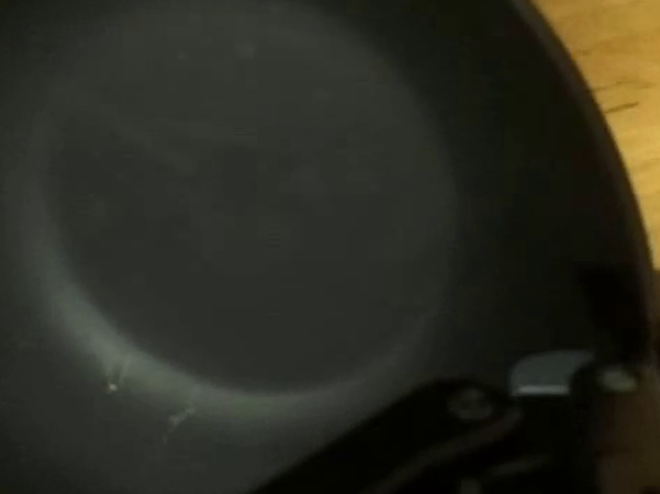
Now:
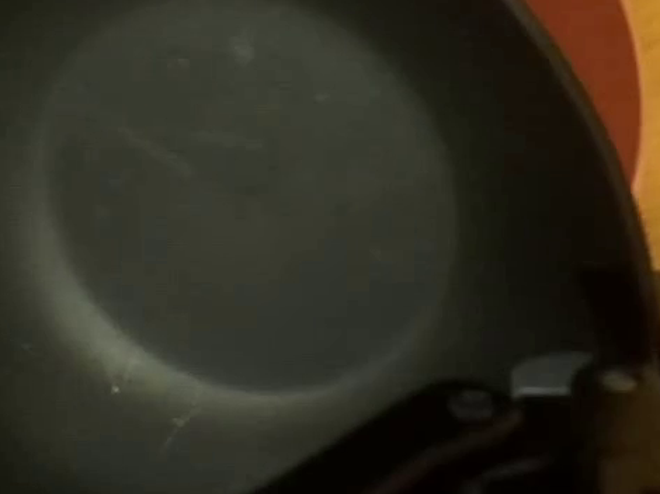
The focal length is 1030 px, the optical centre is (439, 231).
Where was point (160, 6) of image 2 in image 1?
moved
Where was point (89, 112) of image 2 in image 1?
moved
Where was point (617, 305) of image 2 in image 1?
on the gripper
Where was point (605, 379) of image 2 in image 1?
on the gripper
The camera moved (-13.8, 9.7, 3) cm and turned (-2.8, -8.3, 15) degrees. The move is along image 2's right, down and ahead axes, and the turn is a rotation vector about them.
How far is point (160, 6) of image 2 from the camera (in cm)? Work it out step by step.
In image 1: it moved, so can't triangulate
Estimated depth ≈ 20.4 cm
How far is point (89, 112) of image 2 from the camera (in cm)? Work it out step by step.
In image 1: it moved, so can't triangulate
Estimated depth ≈ 21.7 cm
